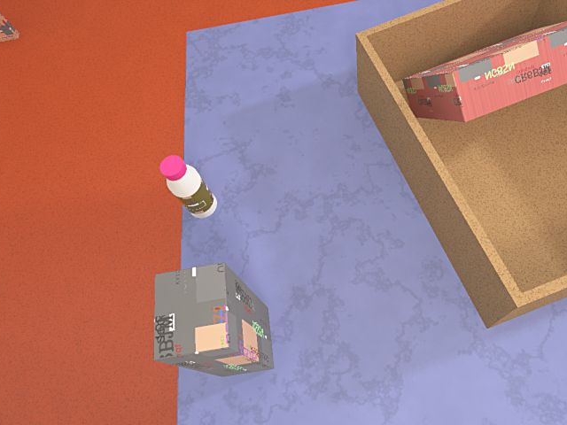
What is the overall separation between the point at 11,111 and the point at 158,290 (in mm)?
1967

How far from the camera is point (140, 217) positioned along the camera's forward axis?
1615mm

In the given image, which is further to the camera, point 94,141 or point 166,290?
point 94,141

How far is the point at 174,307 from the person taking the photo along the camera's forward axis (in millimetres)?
388

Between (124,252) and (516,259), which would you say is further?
(124,252)

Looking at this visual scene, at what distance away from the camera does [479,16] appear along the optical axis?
61.5cm

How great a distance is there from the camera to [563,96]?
2.035ft

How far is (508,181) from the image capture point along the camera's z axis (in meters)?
0.581

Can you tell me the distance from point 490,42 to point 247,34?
1.355 feet

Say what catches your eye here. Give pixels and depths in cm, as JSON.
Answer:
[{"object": "box", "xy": [210, 322], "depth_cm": 37.7}, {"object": "bottle", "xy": [188, 187], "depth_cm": 57.0}]

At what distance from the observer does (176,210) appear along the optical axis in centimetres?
160.0

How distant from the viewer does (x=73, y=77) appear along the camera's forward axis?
1.985m

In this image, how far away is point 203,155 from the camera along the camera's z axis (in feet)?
2.273

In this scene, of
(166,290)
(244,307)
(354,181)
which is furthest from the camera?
(354,181)

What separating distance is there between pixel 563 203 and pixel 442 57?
28.4cm

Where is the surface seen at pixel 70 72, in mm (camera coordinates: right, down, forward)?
(-956, -631, 2003)

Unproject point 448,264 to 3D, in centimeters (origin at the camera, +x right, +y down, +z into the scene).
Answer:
(21.4, 6.7, 55.2)

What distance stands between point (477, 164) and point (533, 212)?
98 mm
